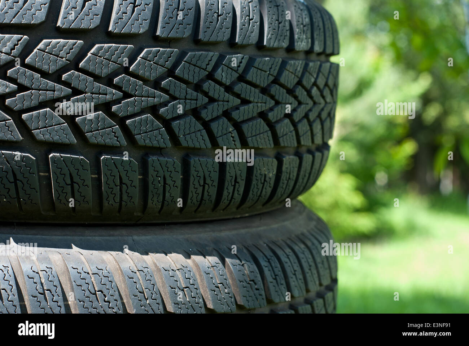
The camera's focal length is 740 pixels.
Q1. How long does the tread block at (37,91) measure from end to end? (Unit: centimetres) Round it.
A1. It comes to about 5 cm.

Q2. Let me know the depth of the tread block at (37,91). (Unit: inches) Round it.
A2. I'd say 22 in.

